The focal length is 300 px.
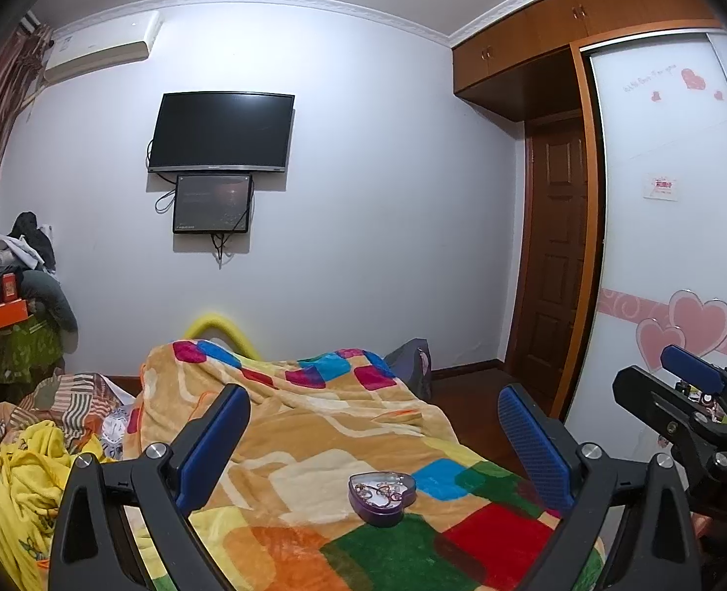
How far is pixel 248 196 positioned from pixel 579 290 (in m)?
2.008

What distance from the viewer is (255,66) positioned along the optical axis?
1247mm

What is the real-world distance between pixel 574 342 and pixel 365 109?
1627mm

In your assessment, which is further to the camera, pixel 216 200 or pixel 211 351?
pixel 216 200

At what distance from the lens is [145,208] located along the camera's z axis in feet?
3.984

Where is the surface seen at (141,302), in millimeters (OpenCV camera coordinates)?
(-1181, 31, 1292)

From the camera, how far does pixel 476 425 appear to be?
1532 millimetres

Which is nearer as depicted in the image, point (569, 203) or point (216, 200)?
point (216, 200)

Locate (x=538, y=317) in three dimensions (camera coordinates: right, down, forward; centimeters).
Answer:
(126.1, 15.4, 192.6)

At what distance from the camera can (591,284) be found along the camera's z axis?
3.150 ft

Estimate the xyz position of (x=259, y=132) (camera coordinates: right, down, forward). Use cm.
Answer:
(-52.5, -81.0, 129.0)

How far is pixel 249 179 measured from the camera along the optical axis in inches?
52.50

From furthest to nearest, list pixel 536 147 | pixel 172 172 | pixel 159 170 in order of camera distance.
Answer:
pixel 536 147 → pixel 172 172 → pixel 159 170

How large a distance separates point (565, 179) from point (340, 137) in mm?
1512

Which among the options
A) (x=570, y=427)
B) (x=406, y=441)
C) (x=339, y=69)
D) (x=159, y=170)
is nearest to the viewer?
(x=406, y=441)

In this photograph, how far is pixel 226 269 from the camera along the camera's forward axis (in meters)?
1.448

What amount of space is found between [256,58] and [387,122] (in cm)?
88.4

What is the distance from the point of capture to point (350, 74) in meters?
1.445

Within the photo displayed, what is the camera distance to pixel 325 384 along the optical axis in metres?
0.914

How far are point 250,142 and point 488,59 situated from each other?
1.494 metres

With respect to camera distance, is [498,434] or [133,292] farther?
[498,434]

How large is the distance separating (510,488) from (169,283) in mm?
1622

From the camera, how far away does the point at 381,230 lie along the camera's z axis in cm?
171.8
